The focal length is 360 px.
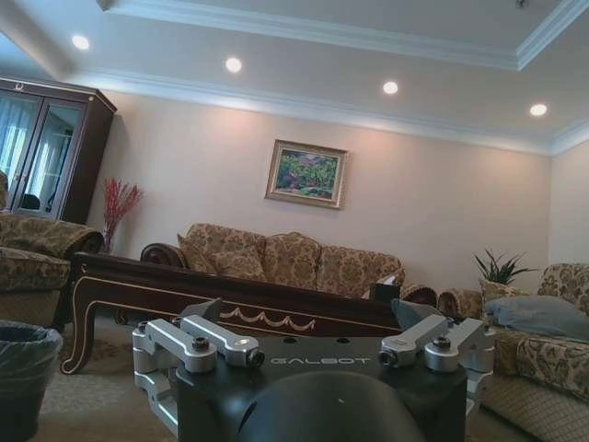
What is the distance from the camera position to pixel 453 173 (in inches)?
149.15

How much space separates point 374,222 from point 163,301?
2.595m

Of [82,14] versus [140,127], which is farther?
[140,127]

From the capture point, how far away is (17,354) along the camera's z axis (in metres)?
0.916

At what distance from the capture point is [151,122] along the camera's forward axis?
389.5 centimetres

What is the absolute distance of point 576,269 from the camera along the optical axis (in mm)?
2272

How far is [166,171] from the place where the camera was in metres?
3.800

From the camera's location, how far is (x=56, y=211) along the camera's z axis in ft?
10.885

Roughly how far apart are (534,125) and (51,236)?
14.305ft

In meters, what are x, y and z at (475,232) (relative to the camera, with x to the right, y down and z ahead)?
(1.905, 0.091, 3.673)

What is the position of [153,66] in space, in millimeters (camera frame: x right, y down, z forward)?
(-1438, -1655, 3772)

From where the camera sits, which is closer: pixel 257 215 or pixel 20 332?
pixel 20 332

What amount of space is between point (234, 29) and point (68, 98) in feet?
5.973

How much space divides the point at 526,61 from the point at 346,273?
7.355ft

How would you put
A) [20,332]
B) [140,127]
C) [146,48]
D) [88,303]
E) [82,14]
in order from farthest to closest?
1. [140,127]
2. [146,48]
3. [82,14]
4. [88,303]
5. [20,332]

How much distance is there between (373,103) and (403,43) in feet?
2.917

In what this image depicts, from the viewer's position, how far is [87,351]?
5.008ft

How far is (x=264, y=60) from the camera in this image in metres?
3.345

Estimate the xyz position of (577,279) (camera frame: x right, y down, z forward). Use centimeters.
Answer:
(179.7, 34.9, 222.2)

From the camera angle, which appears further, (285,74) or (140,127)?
(140,127)

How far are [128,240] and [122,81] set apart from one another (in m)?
1.793

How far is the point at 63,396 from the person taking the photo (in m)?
1.278

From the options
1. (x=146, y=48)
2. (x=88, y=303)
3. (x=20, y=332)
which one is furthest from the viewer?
(x=146, y=48)
